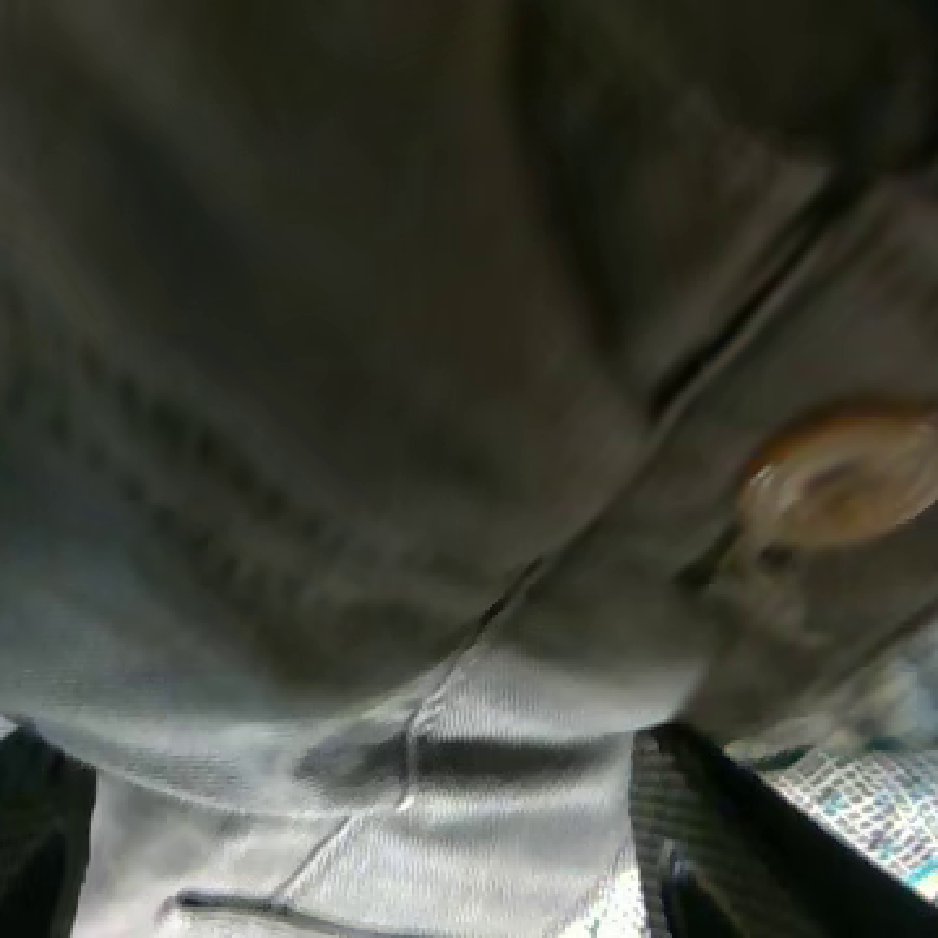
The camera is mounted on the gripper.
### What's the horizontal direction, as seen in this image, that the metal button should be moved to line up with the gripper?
left

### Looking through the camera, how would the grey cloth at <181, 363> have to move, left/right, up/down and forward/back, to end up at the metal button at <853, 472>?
right by 2.4 in / down by 0.4 in / back by 0.1 in

